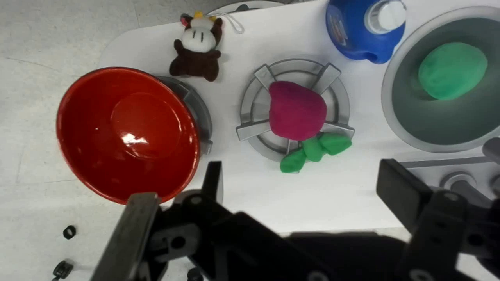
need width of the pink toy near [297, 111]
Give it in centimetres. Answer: Just about 6.0 cm.
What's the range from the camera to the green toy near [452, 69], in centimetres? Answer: The camera is 30.6 cm from the green toy near [452, 69].
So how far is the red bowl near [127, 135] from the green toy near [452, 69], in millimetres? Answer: 391 mm
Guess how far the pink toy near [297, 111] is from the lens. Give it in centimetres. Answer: 30.3 cm, roughly.
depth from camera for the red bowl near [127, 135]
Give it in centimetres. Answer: That's 37.8 cm.
